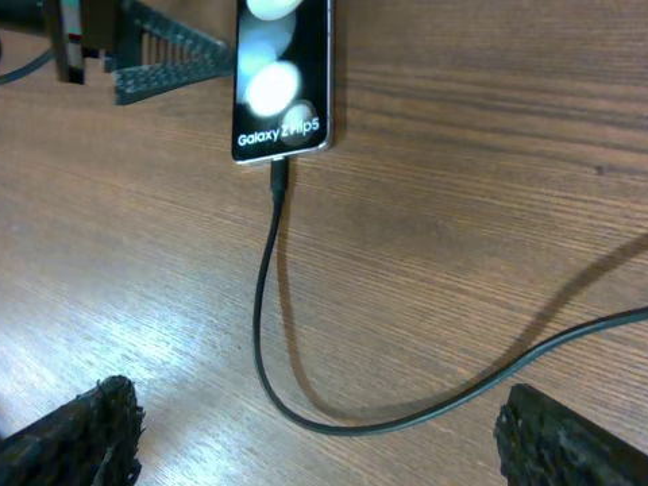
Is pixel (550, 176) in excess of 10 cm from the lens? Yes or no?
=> Yes
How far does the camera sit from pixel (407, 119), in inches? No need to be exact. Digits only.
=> 9
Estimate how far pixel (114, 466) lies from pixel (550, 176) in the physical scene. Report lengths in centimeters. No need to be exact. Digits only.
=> 19
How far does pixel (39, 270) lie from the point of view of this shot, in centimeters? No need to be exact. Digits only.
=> 38
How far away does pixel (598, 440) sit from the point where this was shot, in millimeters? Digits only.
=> 67
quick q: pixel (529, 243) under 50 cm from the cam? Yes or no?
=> Yes
